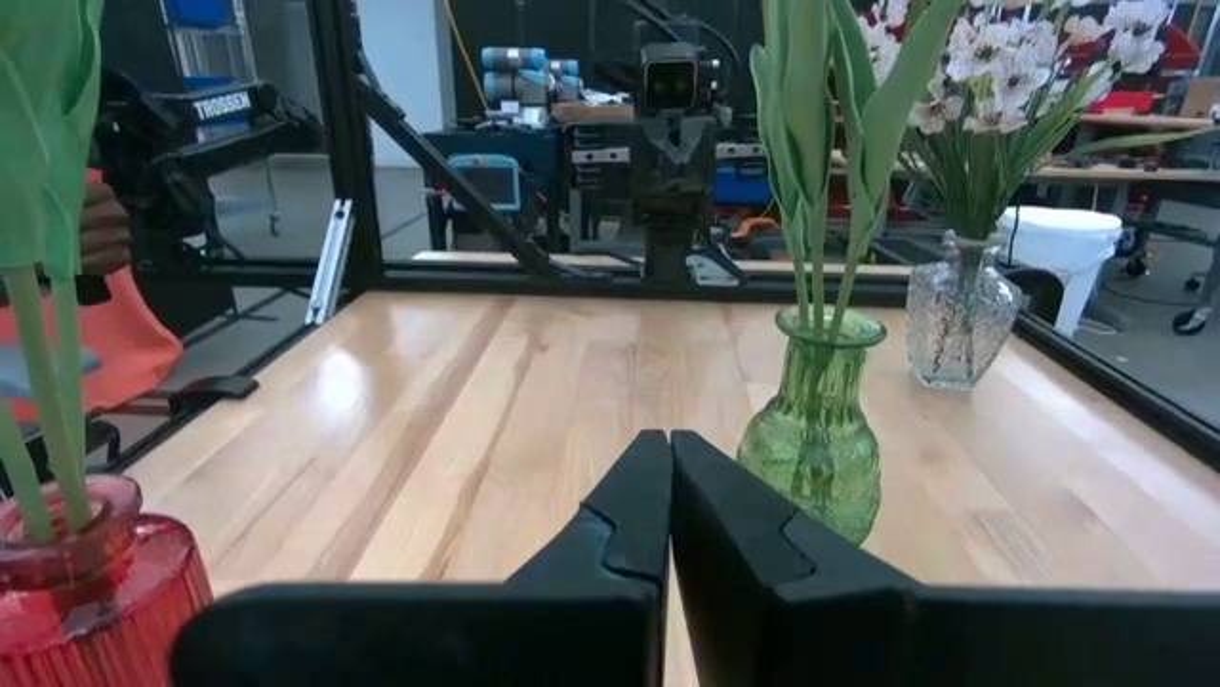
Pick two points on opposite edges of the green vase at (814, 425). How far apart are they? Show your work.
Actual span ≈ 5.6 cm
Edges: (751, 423), (869, 427)
Span in pixels = √((869 − 751)² + (427 − 423)²) = 118 px
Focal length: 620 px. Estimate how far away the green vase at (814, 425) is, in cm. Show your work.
Distance from the camera = focal length × actual span ÷ span in pixels = 620 × 5.6 ÷ 118 = 29.4 cm
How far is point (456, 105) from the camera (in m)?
4.91
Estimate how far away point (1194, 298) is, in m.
3.42
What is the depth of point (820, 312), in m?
0.28
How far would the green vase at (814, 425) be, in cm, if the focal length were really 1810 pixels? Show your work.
Distance from the camera = focal length × actual span ÷ span in pixels = 1810 × 5.6 ÷ 118 = 85.9 cm
